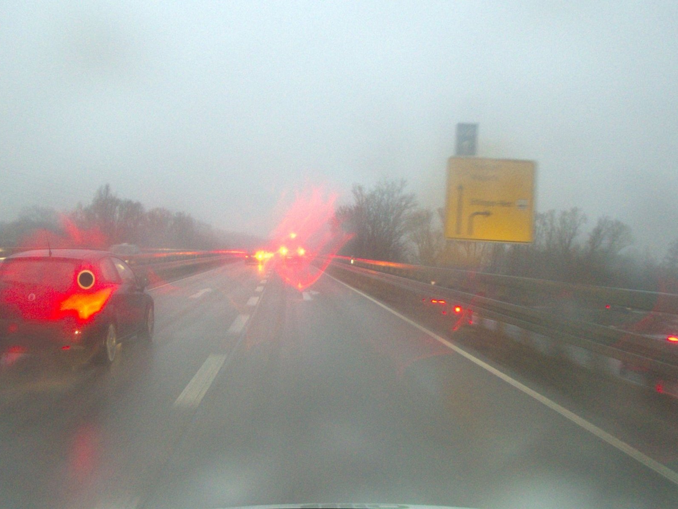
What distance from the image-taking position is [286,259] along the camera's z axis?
67368 mm

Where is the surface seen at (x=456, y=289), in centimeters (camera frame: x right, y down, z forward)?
(285, 80, 1673)

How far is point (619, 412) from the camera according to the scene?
674cm

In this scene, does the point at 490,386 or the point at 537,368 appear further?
the point at 537,368

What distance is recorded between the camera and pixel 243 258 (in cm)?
6259

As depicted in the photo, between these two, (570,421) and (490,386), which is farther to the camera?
(490,386)

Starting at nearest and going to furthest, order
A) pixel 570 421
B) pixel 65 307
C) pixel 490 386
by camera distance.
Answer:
pixel 570 421 < pixel 65 307 < pixel 490 386

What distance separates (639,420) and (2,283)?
6367 millimetres

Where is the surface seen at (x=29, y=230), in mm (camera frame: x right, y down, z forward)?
(-3248, -243, 7083)

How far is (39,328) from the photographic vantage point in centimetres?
695

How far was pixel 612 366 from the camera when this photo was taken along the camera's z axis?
9.40m

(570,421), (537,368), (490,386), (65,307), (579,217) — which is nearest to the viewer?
(570,421)

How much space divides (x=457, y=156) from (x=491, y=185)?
1.22 m

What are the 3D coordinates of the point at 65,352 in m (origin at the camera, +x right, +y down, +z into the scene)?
(-2.87, 0.98, 7.10)

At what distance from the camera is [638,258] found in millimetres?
18352

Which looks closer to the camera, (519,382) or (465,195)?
(519,382)

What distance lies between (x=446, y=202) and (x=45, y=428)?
14978 mm

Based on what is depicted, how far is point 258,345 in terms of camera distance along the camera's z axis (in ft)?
35.3

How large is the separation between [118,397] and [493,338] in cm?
697

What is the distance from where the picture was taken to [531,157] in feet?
63.0

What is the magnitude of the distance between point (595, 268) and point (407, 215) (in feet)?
17.2

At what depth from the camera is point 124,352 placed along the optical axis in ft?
30.0

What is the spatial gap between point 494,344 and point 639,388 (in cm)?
333
